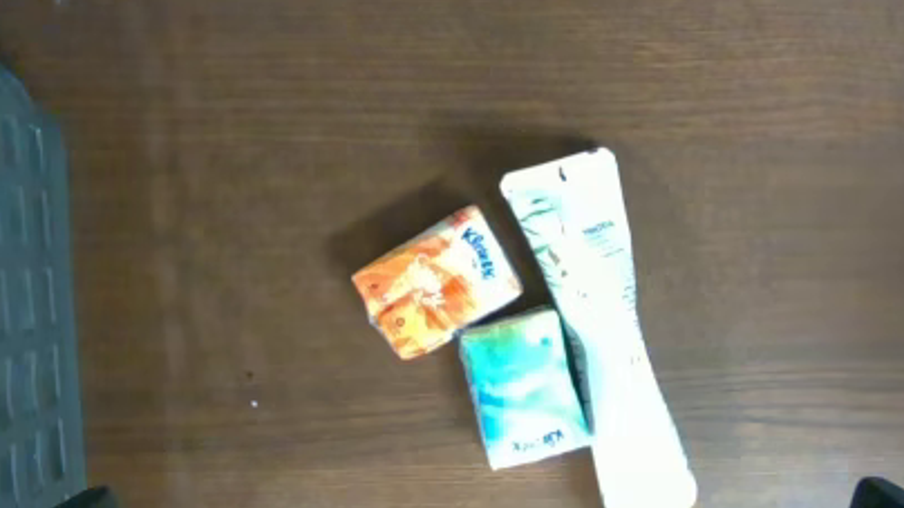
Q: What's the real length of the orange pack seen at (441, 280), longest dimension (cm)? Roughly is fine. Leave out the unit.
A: 8
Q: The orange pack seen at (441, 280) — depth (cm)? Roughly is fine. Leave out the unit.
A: 37
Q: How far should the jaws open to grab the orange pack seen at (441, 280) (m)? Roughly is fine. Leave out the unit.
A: 0.05
